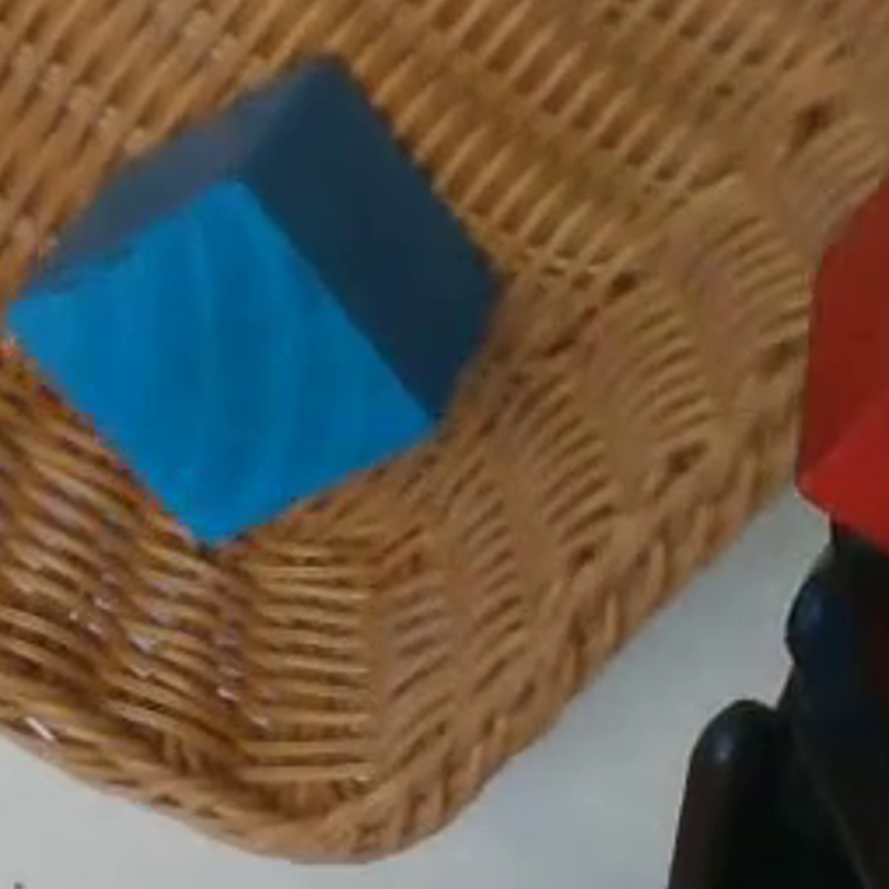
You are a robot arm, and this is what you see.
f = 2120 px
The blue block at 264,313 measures 6.7 cm across.
